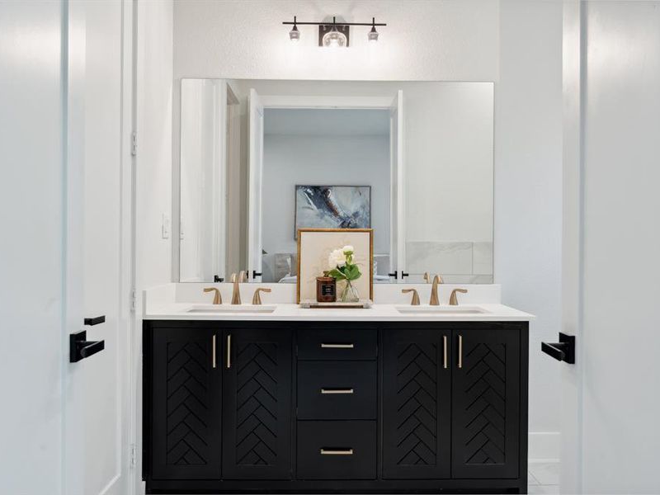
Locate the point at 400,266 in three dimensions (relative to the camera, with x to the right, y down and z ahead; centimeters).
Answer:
(39, 10, 275)

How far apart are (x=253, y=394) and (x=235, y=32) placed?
6.27 ft

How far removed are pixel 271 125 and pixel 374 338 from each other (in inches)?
51.4

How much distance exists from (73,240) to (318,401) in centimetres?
145

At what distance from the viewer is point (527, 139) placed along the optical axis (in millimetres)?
2767

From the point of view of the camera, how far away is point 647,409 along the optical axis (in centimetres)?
84

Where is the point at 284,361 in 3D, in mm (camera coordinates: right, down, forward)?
(-206, 516, 2268)

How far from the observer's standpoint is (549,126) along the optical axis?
2.76 metres

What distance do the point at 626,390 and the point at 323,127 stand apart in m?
2.15

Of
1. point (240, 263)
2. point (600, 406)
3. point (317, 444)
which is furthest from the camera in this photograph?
point (240, 263)

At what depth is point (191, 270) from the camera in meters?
2.73

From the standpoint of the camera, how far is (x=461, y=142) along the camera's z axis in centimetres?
275

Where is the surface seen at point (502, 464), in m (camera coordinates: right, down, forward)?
(0.78, 0.98, 2.26)

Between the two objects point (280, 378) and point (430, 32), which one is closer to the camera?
point (280, 378)

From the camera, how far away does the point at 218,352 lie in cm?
227

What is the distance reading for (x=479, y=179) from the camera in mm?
2748

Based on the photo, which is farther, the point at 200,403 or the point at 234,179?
the point at 234,179

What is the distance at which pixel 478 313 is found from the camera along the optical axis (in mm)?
2539

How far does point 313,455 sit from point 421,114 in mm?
1839

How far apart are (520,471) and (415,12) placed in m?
2.40

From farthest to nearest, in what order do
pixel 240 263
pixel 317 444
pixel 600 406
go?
1. pixel 240 263
2. pixel 317 444
3. pixel 600 406

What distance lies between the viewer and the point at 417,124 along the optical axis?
2.76 metres

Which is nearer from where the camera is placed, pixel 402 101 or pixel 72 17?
pixel 72 17
